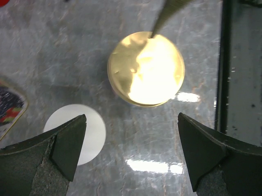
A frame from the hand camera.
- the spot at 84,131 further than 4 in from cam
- Yep
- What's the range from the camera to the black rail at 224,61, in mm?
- 269 mm
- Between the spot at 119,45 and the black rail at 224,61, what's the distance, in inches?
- 7.7 in
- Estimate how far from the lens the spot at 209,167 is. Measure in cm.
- 8.7 cm
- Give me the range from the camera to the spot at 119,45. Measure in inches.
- 6.6 in
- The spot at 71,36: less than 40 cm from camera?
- Yep
